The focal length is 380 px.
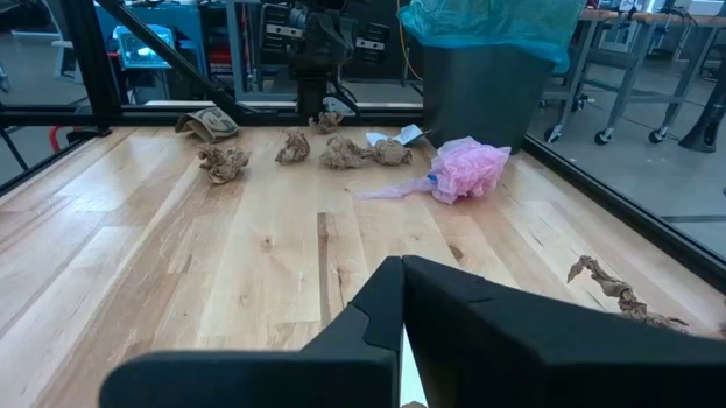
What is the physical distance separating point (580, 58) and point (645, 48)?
431 millimetres

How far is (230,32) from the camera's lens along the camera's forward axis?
233.6 cm

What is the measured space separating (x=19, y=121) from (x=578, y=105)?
407.9 cm

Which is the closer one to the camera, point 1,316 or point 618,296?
point 1,316

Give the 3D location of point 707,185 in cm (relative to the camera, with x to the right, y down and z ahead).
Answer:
(230.4, -12.0, 248.6)

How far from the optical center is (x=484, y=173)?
457 mm

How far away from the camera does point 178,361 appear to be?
0.118 feet

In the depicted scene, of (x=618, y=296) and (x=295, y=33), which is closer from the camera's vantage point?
(x=618, y=296)

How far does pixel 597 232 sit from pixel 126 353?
1.528ft

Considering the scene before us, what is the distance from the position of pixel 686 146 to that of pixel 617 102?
31.00 inches

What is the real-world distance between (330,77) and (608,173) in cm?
260.2

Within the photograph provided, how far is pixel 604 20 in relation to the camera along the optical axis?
2.85m

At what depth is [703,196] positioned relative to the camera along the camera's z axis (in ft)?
7.66

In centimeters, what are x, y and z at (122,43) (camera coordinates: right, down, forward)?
(-146.6, -97.7, 228.7)

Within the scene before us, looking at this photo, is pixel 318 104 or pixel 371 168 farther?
pixel 318 104

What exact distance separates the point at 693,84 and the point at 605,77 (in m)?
0.84

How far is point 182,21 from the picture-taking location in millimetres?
2287

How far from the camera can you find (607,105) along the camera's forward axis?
11.650 ft

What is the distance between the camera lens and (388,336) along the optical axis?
0.204 ft

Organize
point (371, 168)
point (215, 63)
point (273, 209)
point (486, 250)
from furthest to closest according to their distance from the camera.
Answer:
point (215, 63) > point (371, 168) > point (273, 209) > point (486, 250)

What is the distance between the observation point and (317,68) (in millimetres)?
666

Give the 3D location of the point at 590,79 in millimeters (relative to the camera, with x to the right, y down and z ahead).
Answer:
(1992, -1087, 3277)

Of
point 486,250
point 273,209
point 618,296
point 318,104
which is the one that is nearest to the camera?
point 618,296
